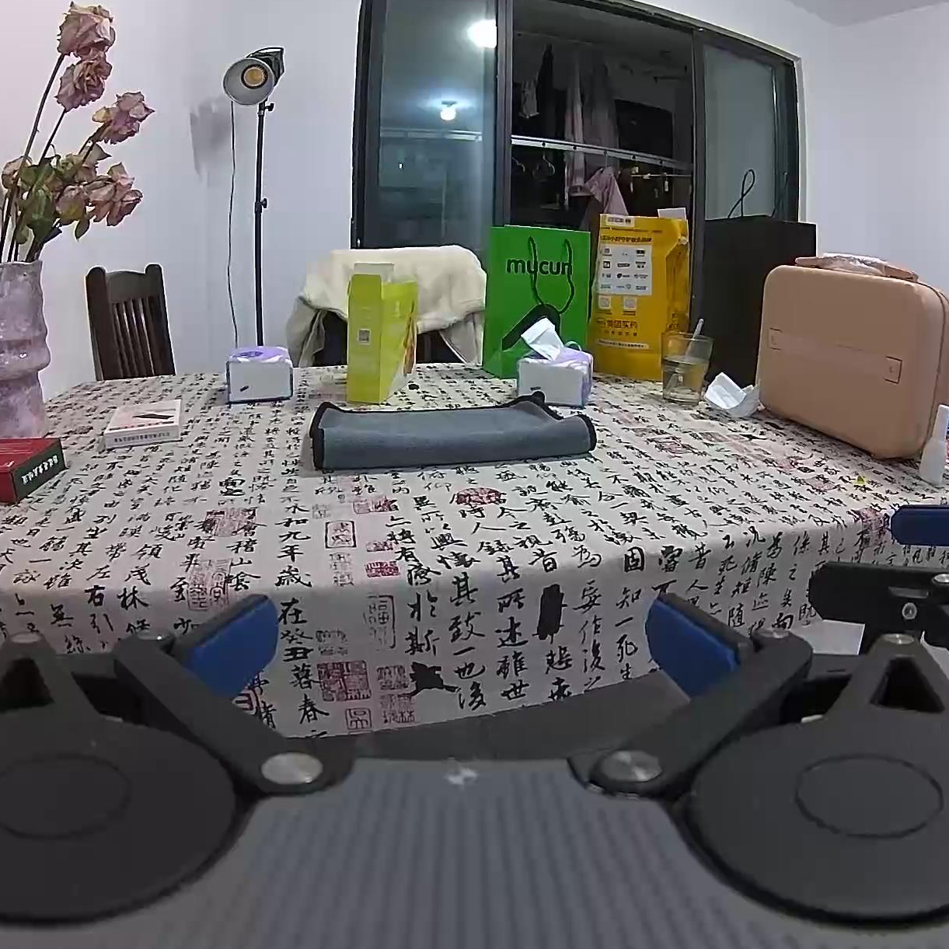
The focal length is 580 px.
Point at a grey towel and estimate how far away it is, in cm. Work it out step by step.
Location: (382, 434)
Opposite edges: (311, 437), (591, 424)
Size in the image = sqrt((591 - 311)^2 + (437 - 424)^2) = 280 px
True size ≈ 29.1 cm
Distance from the camera = focal length * true size / size in the image = 580 * 29.1 / 280 = 60.3 cm
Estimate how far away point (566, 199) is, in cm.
340.3
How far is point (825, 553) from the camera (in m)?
0.46
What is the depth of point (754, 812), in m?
0.05
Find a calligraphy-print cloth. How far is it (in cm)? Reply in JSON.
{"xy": [426, 592], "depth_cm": 37.5}
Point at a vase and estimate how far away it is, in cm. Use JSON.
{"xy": [2, 298], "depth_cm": 52.8}
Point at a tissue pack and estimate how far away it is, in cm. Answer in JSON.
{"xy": [257, 375], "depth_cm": 80.4}
